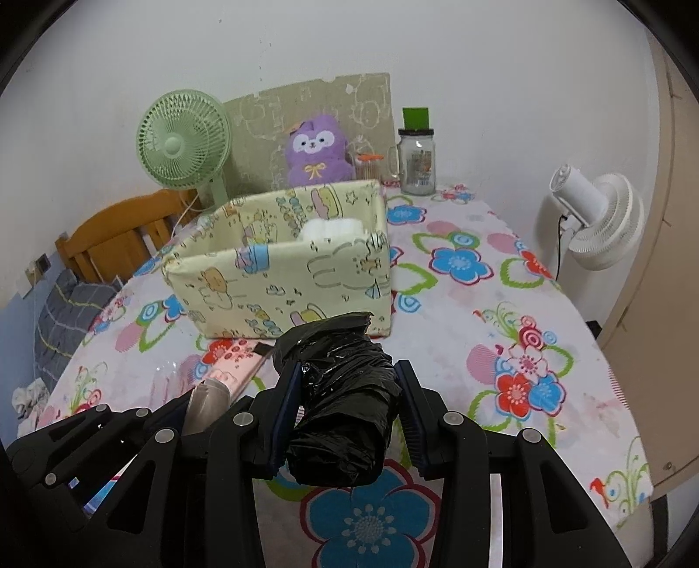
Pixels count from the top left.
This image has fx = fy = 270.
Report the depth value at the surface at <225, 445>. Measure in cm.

6.3 centimeters

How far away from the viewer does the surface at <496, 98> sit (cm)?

44.6 centimeters

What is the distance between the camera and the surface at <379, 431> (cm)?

7.5 centimeters

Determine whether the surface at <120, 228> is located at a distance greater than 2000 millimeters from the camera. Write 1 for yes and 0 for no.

0

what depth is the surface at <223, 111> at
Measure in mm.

363 millimeters

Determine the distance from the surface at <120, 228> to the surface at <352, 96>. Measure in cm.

85.5 centimeters

